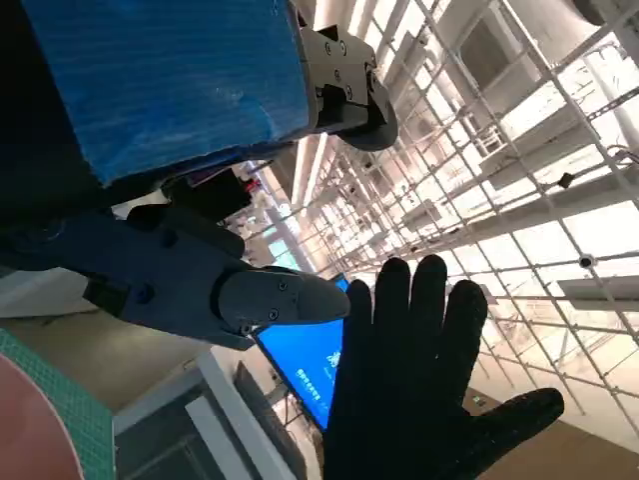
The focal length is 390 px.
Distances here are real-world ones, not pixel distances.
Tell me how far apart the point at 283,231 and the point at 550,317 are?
9.894ft

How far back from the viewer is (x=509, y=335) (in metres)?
4.304

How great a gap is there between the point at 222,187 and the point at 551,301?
10.022 ft

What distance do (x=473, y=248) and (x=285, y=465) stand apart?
3634 mm

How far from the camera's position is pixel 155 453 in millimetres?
993

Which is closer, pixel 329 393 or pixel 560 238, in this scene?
pixel 329 393

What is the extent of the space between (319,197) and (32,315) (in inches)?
161.22

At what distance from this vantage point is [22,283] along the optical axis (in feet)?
3.613

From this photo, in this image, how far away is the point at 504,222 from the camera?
340.9 cm

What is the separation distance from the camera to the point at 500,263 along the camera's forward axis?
3.916 metres

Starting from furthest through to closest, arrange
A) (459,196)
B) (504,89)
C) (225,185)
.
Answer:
1. (459,196)
2. (504,89)
3. (225,185)

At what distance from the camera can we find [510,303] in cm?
399.7

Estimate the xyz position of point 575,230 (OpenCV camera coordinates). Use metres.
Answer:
(1.901, -0.089, 2.867)

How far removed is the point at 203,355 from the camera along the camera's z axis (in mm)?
1031

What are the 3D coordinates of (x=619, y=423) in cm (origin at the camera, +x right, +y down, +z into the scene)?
(248.8, 149.3, 320.5)

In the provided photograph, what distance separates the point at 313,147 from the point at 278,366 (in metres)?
4.117

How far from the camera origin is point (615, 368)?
3097mm

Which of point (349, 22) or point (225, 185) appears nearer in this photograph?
point (225, 185)

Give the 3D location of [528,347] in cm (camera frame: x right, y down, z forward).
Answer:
(221.5, 110.4, 409.1)

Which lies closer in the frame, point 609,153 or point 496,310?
point 609,153

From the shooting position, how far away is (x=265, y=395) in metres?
1.262

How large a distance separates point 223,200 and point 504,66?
2172 millimetres

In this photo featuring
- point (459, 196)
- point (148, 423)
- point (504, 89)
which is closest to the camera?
point (148, 423)
